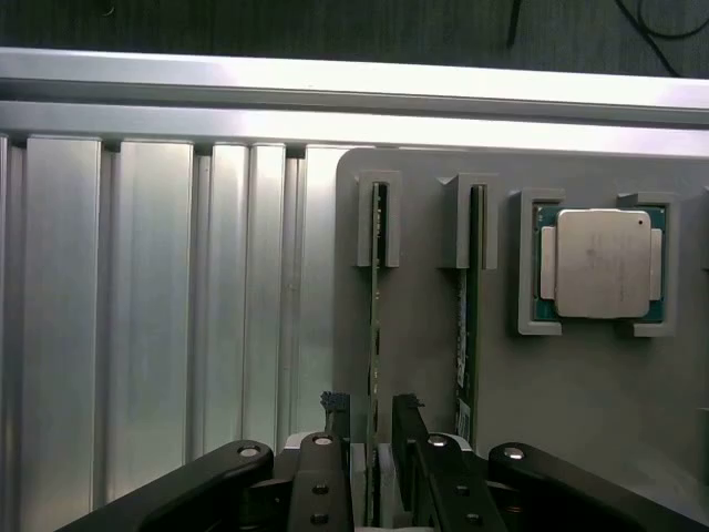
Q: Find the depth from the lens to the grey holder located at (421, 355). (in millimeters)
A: 181 mm, roughly.
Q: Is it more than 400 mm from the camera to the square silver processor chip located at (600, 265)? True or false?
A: false
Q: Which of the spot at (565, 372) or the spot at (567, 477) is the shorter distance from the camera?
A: The spot at (567, 477), it seems.
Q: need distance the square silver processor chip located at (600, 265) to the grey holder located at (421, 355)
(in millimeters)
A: Approximately 79 mm.
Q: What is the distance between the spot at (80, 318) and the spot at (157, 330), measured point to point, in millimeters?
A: About 33 mm.
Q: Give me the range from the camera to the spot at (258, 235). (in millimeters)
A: It's roughly 187 mm from the lens.
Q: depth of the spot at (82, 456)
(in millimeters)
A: About 186 mm.
